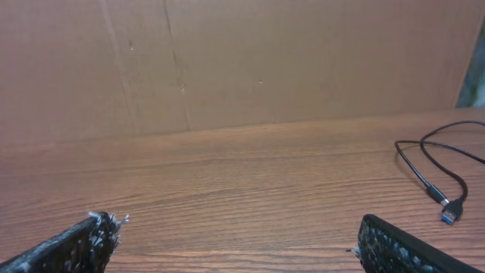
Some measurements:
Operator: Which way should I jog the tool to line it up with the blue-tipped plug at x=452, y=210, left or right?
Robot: right
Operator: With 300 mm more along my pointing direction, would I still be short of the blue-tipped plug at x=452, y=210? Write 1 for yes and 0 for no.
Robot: 0
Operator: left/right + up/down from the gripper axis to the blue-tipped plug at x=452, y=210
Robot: 265 mm to the right, 141 mm down
